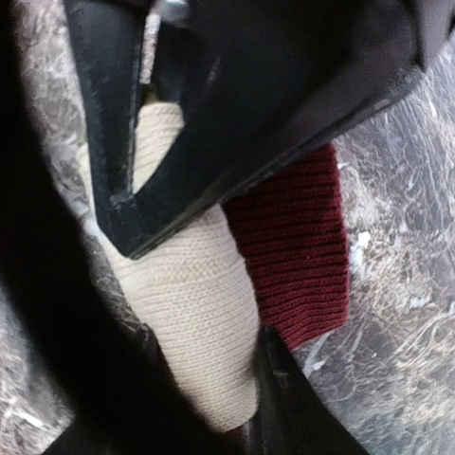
- Is my end effector aligned on the ribbed tan sock at (x=188, y=289) inside 30 millimetres?
= Yes.
